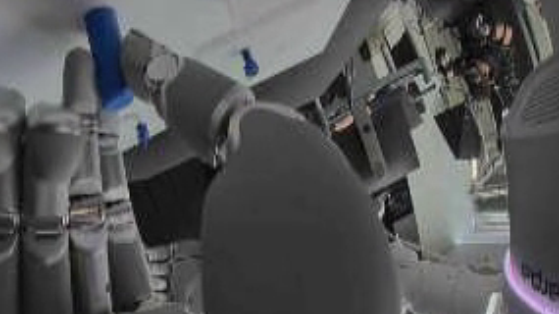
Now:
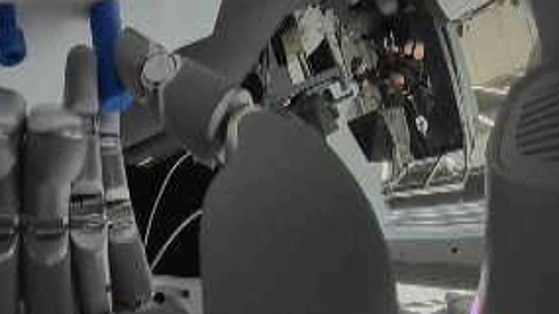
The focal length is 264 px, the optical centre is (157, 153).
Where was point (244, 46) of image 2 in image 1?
[340, 55]
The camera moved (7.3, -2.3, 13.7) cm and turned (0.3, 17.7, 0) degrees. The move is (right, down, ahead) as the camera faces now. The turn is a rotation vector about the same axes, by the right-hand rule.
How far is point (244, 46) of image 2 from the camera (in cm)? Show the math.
Match in image 1: (340, 55)
Lens distortion: too large to triangulate
Estimated depth: about 30.9 cm
